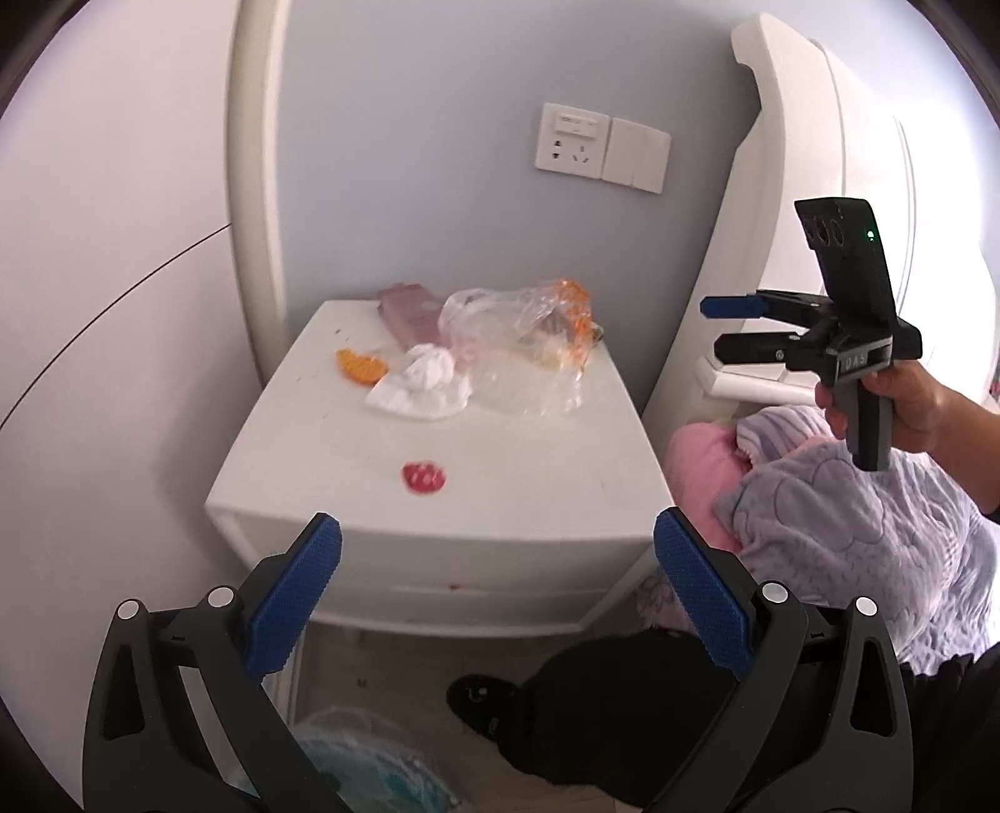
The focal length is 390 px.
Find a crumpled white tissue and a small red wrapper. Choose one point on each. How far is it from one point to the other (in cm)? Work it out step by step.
Crumpled white tissue: pixel (425, 381), depth ≈ 32.8 cm
Small red wrapper: pixel (424, 478), depth ≈ 27.5 cm
Offset in the image plane ≈ 7.5 cm
Depth offset = 32.8 − 27.5 = 5.3 cm
Straight-line distance = √(offset in the image plane² + depth offset²) = √(7.5² + 5.3²) = 9.2 cm
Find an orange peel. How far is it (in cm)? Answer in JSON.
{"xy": [359, 366], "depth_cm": 35.7}
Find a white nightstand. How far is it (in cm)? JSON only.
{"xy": [500, 493], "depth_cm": 27.8}
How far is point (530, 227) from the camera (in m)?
0.433
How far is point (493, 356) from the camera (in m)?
0.349
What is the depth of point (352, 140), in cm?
34.0
